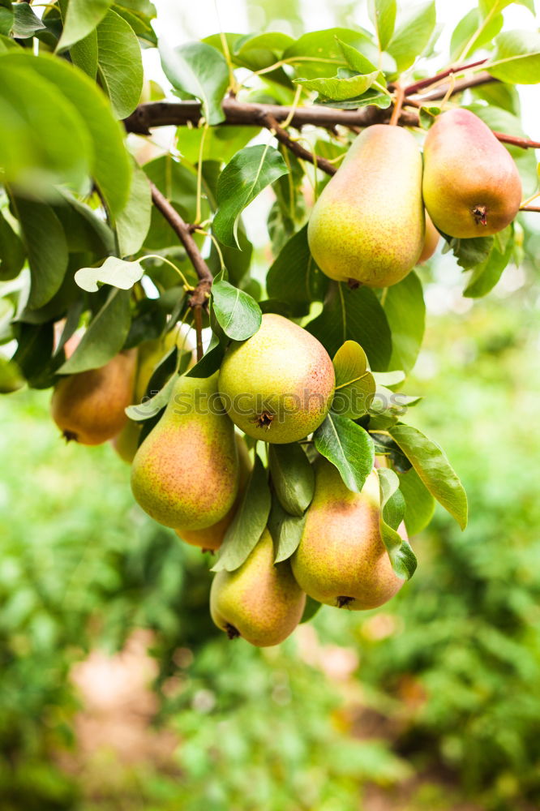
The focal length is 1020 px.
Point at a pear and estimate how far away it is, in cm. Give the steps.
Location: (370, 210)
Edges: (351, 283), (393, 127)
Size in pixels = √((393 - 351)² + (283 - 127)²) = 162 px
Physical size ≈ 9.2 cm
Depth = focal length × physical size / size in pixels = 1020 × 9.2 / 162 = 57.9 cm
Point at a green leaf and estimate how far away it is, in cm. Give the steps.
Location: (246, 521)
Edges: (228, 571), (262, 463)
Size in pixels = √((262 - 228)² + (571 - 463)²) = 113 px
Physical size ≈ 6.6 cm
Depth = focal length × physical size / size in pixels = 1020 × 6.6 / 113 = 59.6 cm
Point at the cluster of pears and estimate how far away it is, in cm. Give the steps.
Location: (220, 472)
Edges: (130, 350), (364, 608)
Size in pixels = √((364 - 130)² + (608 - 350)²) = 348 px
Physical size ≈ 19.7 cm
Depth = focal length × physical size / size in pixels = 1020 × 19.7 / 348 = 57.7 cm
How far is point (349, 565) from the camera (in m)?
0.549
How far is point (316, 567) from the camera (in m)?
0.554
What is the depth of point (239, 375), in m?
0.544
